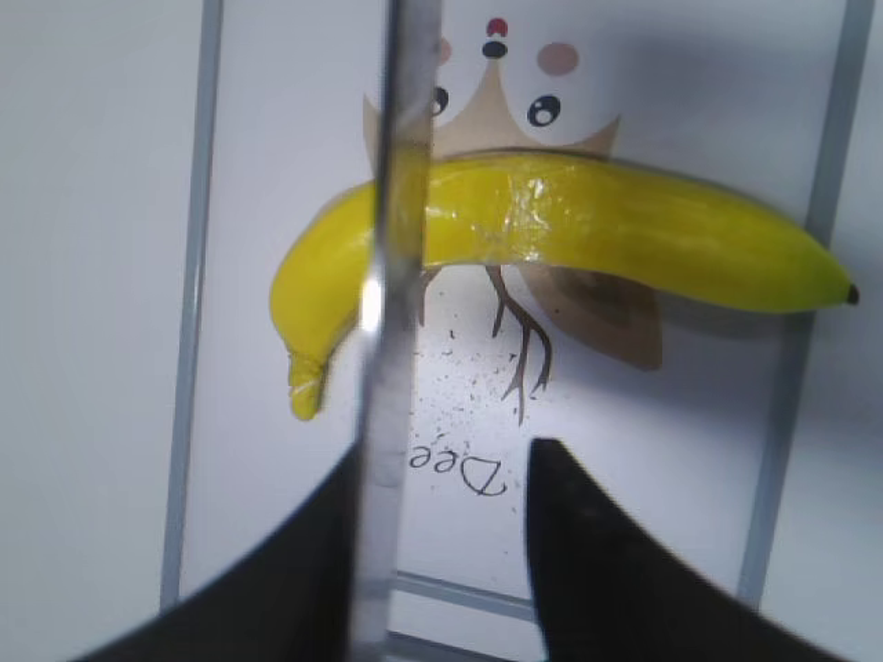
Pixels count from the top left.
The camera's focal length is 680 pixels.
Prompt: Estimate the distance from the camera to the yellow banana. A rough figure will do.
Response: about 195 millimeters

